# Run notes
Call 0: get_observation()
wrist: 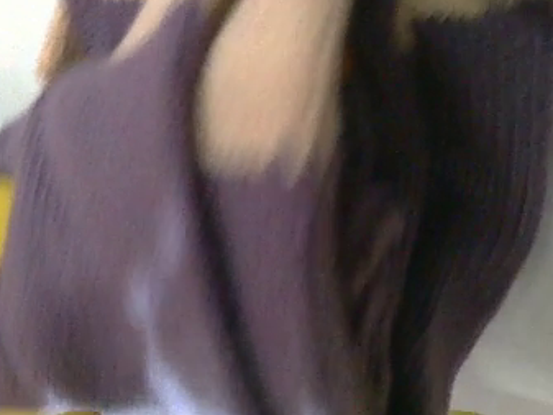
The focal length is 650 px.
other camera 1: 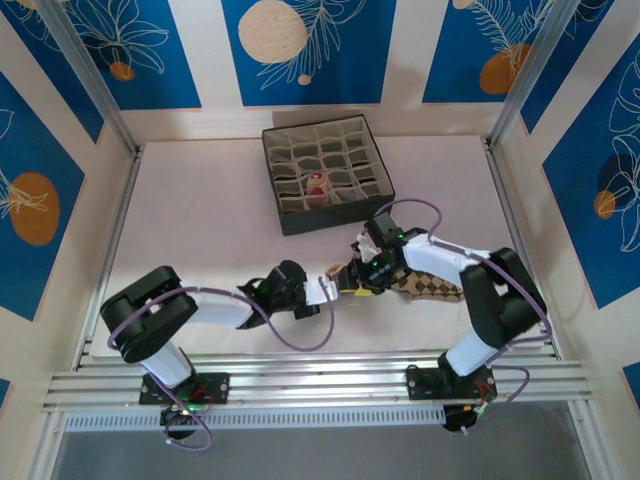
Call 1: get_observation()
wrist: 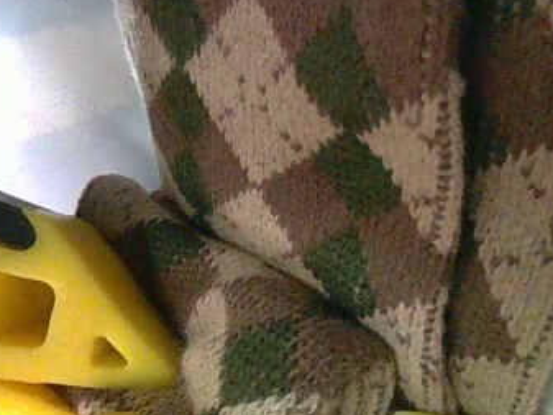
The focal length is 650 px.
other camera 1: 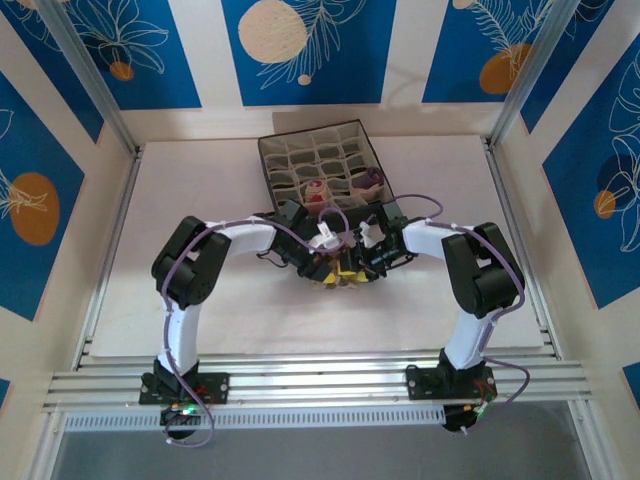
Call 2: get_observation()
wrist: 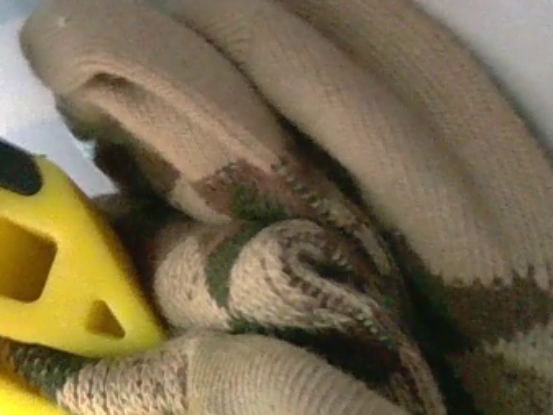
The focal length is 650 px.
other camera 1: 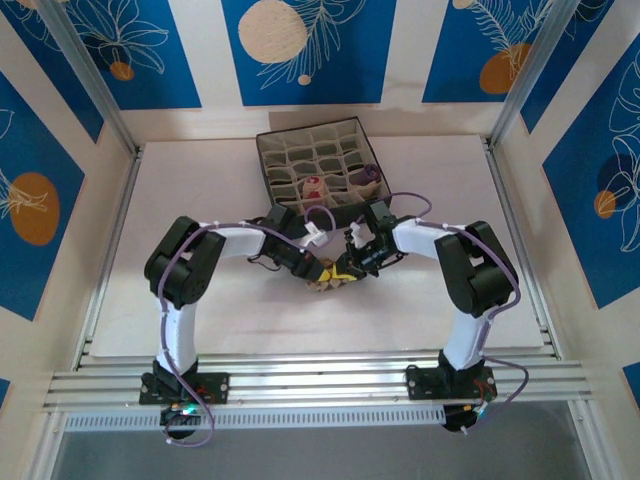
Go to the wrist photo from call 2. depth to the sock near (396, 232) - 7.6 centimetres
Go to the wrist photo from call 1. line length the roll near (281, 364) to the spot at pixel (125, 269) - 4.3 centimetres
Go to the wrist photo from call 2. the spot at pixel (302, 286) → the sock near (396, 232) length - 1.3 centimetres
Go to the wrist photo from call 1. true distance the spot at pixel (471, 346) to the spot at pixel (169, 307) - 5.1 centimetres
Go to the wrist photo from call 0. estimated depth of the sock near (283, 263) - 6.2 centimetres
